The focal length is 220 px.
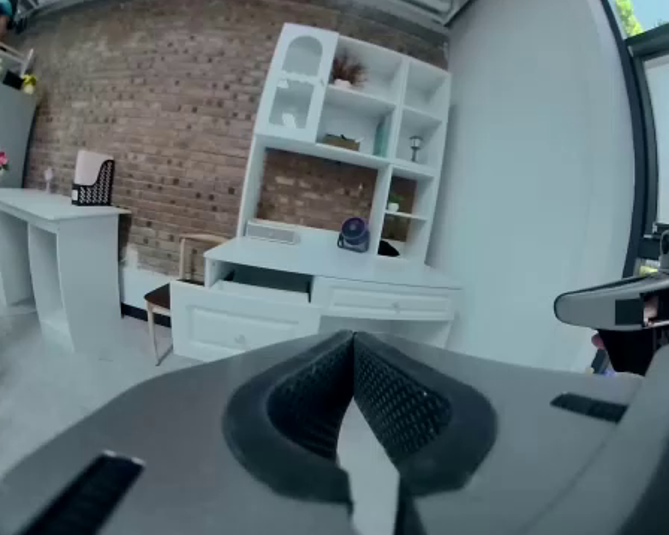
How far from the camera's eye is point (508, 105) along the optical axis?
77.0 centimetres

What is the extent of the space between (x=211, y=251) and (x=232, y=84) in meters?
1.129

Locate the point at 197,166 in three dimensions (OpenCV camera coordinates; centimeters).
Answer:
(-85.0, -58.0, 117.7)

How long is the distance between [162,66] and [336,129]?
1.300m

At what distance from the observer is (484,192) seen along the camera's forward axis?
3.281 ft

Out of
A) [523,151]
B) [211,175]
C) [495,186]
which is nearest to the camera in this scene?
[523,151]

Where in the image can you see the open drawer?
(254, 281)

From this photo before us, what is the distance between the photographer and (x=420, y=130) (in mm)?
1168

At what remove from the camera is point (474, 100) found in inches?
38.93

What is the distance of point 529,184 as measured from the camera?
74.3 centimetres

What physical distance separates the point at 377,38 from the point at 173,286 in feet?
6.147

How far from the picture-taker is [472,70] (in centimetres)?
95.0

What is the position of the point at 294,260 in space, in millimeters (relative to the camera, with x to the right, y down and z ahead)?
(-152, -24, 868)

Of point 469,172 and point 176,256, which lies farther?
point 176,256

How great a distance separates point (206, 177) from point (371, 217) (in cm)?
103.9

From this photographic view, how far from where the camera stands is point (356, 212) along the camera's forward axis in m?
1.405

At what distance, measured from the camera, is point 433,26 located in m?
1.034
